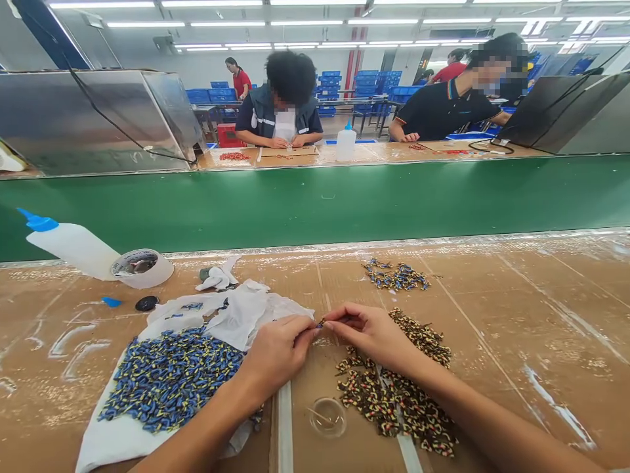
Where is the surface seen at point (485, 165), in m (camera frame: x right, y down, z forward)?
(0.792, -0.438, 1.030)

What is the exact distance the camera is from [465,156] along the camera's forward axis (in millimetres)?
1057

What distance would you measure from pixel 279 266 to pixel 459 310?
33.5 cm

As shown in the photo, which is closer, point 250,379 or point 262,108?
point 250,379

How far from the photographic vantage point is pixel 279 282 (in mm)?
402

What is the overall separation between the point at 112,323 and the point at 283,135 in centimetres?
132.4

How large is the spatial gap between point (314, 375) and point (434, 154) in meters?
1.273

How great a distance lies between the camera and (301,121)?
3.805 feet

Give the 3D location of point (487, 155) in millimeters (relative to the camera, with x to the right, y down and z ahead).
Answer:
(837, -525, 1072)

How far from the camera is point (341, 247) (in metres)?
0.489

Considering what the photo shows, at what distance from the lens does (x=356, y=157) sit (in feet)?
3.298

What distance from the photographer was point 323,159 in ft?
3.302

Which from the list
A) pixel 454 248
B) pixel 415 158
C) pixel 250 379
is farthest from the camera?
pixel 415 158

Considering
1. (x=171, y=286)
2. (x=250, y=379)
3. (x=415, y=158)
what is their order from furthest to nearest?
1. (x=415, y=158)
2. (x=171, y=286)
3. (x=250, y=379)

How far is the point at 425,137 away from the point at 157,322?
183.6cm

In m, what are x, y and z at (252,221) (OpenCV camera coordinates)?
(-0.360, -0.112, 1.172)

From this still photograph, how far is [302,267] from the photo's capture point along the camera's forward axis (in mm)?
430

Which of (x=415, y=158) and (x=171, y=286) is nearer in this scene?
(x=171, y=286)

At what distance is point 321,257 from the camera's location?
17.98 inches

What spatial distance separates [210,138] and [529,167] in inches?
160.57

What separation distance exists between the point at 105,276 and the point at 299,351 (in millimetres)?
393

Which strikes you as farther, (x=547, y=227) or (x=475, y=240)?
(x=547, y=227)

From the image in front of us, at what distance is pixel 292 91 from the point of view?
1003 mm
